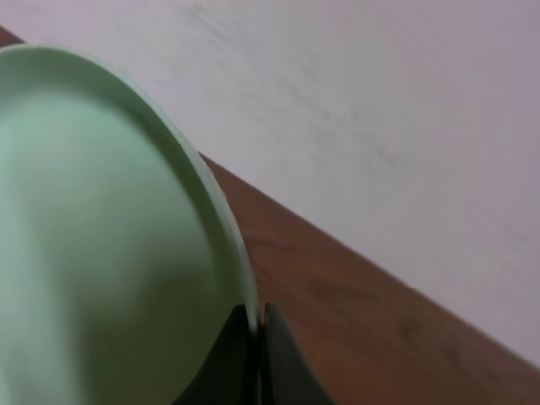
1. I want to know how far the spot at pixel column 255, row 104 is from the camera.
0.409 m.
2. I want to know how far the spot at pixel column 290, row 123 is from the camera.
0.416 m.
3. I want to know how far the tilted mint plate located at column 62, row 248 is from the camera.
0.123 m.
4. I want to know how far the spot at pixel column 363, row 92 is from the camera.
0.385 m.
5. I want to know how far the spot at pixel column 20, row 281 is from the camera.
0.129 m.
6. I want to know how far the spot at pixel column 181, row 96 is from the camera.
0.415 m.
